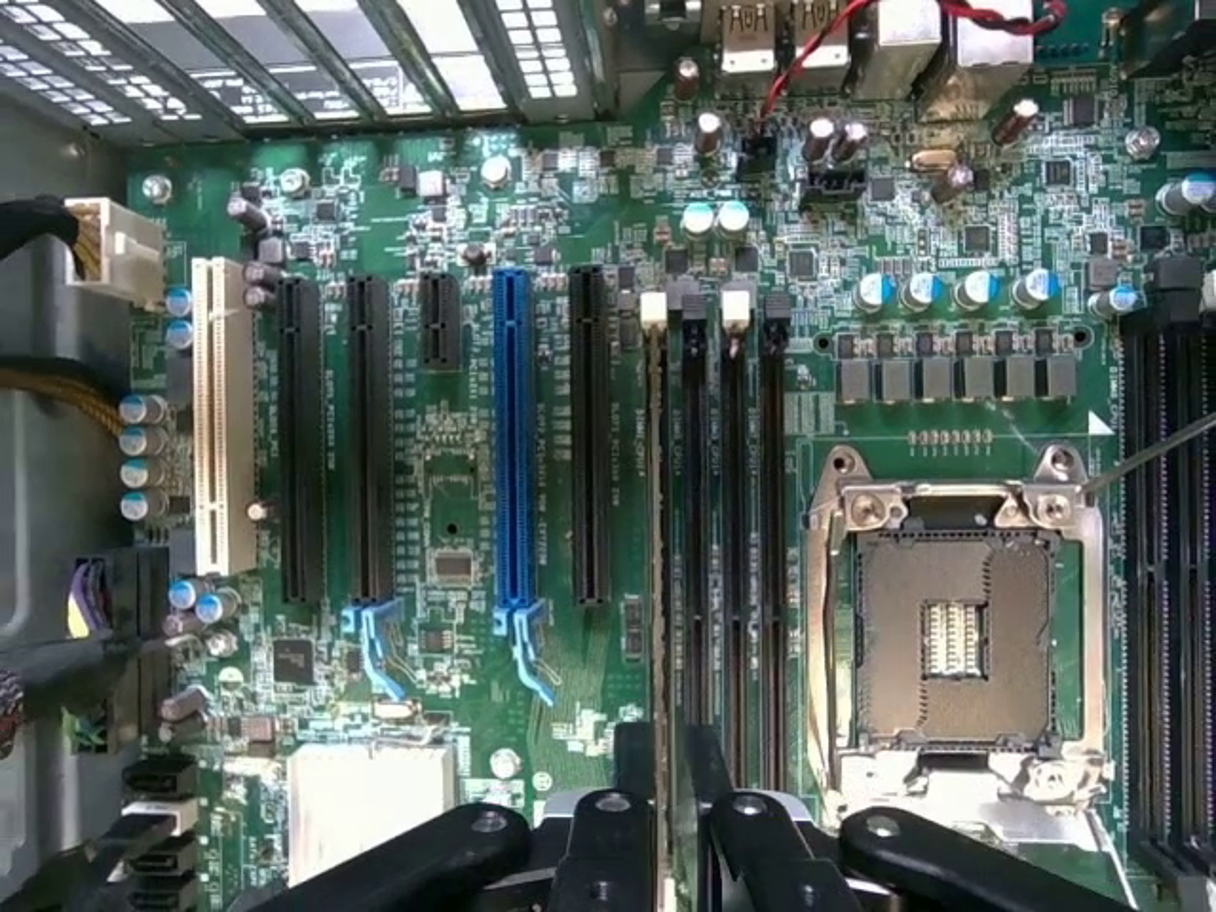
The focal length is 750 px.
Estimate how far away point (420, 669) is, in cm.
21.2
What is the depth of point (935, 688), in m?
0.20
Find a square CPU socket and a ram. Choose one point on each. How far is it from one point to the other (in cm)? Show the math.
Square CPU socket: pixel (954, 635), depth ≈ 19.8 cm
Ram: pixel (662, 570), depth ≈ 20.3 cm
Offset in the image plane ≈ 7.9 cm
Depth offset = 20.3 - 19.8 = 0.5 cm
Distance = √(offset in the image plane² + depth offset²) = √(7.9² + 0.5²) = 7.9 cm
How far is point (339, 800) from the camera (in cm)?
20.7
